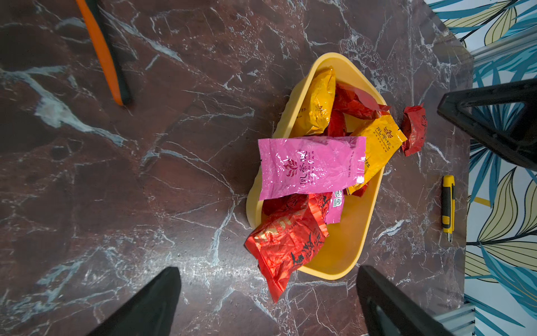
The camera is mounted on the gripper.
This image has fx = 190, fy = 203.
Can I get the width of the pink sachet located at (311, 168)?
5.2 centimeters

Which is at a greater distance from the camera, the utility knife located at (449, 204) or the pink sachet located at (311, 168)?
the utility knife

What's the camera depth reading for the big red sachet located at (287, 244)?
16.5 centimeters

